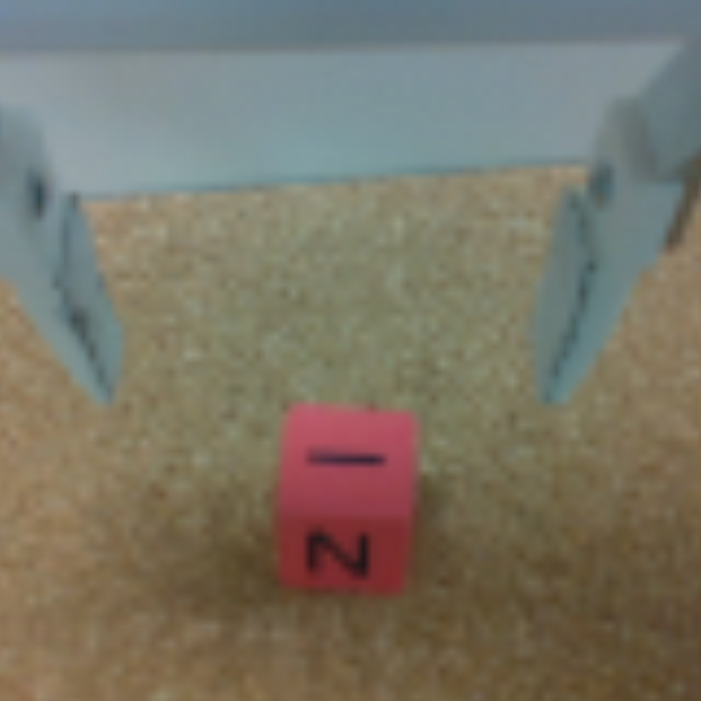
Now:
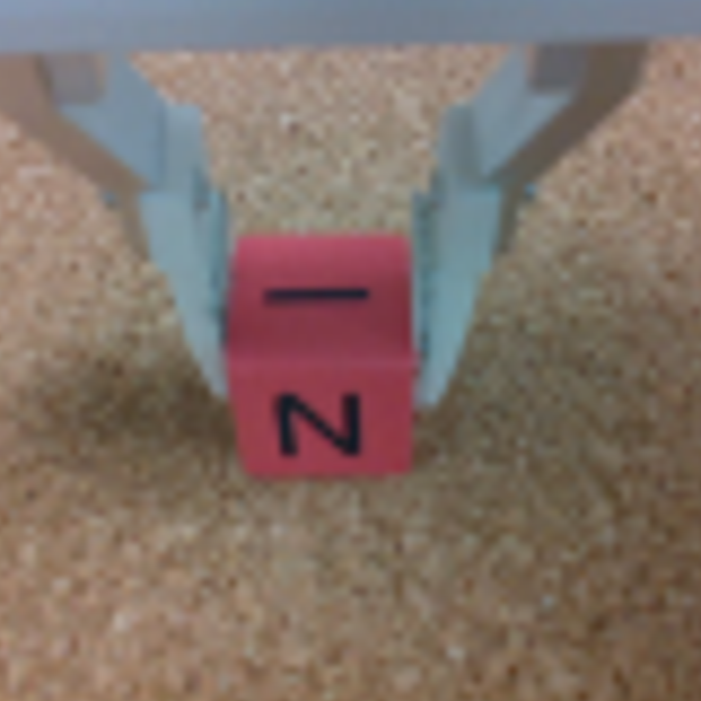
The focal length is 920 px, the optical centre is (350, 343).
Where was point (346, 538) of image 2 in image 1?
[334, 642]
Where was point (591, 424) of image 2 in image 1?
[521, 561]
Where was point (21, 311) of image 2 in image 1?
[97, 444]
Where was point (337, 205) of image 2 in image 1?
[341, 366]
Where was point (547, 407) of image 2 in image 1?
[490, 545]
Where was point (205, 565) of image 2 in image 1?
[230, 657]
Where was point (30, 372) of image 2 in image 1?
[104, 496]
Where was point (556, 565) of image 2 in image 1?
[486, 670]
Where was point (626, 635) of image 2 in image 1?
out of view
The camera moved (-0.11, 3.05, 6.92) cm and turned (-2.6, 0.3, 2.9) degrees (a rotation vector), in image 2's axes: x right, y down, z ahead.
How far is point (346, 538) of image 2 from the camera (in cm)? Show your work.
Match in image 1: (334, 642)
Lens distortion: small
Corrected for the turn = (334, 642) rotated by (2.6, -0.3, -2.9) degrees = (343, 597)
Disparity in y = 597 − 538 = 59 px
Pixels from centre = 597 − 343 = 254 px
Depth = (focal length × move down − pixels from centre × move ahead) / disparity = (920 × 3.05 − 254 × 6.92) / 59 = (2806 − 1757.68) / 59 = 1048.32 / 59 = 17.8 cm
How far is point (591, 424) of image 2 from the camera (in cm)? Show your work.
Match in image 1: (521, 561)
Lens distortion: small
Corrected for the turn = (521, 561) rotated by (2.6, -0.3, -2.9) degrees = (524, 508)
Disparity in y = 508 − 424 = 84 px
Pixels from centre = 508 − 343 = 165 px
Depth = (focal length × move down − pixels from centre × move ahead) / disparity = (920 × 3.05 − 165 × 6.92) / 84 = (2806 − 1141.8) / 84 = 1664.2 / 84 = 19.8 cm
